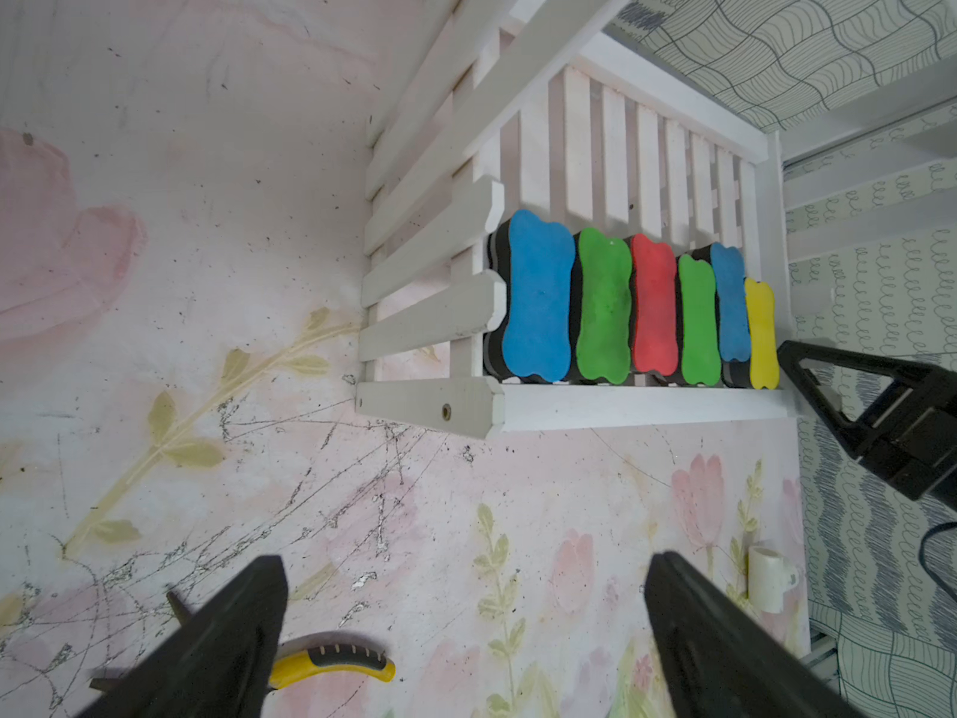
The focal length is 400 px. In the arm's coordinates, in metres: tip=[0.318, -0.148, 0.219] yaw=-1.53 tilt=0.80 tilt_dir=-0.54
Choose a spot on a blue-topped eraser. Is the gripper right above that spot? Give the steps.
Blue-topped eraser: pixel (728, 263)
Spot straight below the gripper: (316, 477)
Error right in the image ≈ 0.220 m
Error up in the image ≈ 0.128 m
Image right, in the arm's axes = (cos(yaw), sin(yaw)) = (cos(-1.53), sin(-1.53)) = (0.041, -0.999)
Image up, in the arm's axes = (-sin(yaw), cos(yaw)) = (0.999, 0.041)
Move = error right · image right + error up · image up = 0.220 · (0.041, -0.999) + 0.128 · (0.999, 0.041) = (0.137, -0.215) m
New position = tip + move = (0.318, -0.148) + (0.137, -0.215) = (0.455, -0.363) m
Length of the move = √(0.137² + (-0.215)²) = 0.255 m
Lined up (within 0.02 m)? 0.255 ≥ 0.02, so no
